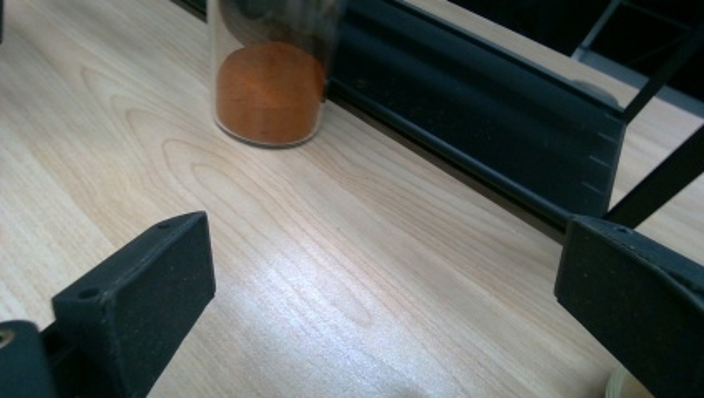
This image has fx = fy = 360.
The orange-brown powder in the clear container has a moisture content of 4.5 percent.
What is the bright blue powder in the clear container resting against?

The powder is not bright blue; it is orange-brown, and it rests against the inside of the clear container.

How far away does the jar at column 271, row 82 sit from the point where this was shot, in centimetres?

22.6 cm

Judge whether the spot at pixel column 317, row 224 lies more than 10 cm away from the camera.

yes

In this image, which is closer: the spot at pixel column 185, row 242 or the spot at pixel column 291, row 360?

the spot at pixel column 185, row 242

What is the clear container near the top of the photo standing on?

It is standing on a light surface with a wood-grain pattern.

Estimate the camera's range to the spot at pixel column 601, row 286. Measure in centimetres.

7.9 cm

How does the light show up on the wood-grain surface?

It makes a pale, glossy reflection near the lower middle of the photo.

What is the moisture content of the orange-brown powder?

The moisture content of the powder is 4.5 percent.

